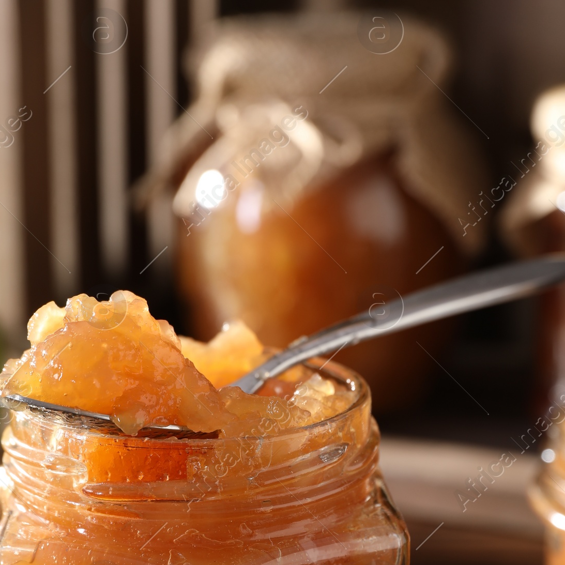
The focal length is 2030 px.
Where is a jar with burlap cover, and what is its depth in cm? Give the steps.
Location: (321, 180)
Edges: (295, 16), (377, 407)
Size in the image = sqrt((377 - 295)^2 + (407 - 16)^2) = 400 px
Real size ≈ 11.1 cm
Depth = focal length * real size / size in the image = 2030 * 11.1 / 400 = 56.3 cm
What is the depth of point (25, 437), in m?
0.348
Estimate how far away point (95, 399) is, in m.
0.339
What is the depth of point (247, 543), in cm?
33.8
